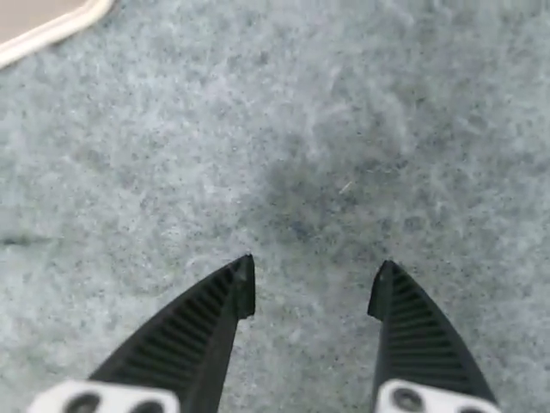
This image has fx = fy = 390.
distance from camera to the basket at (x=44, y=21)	14.1 cm.
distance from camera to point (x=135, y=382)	7.9 cm.
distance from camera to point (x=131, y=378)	8.0 cm.
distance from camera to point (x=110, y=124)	14.6 cm.
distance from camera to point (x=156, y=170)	14.6 cm.
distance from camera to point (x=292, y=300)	14.4 cm.
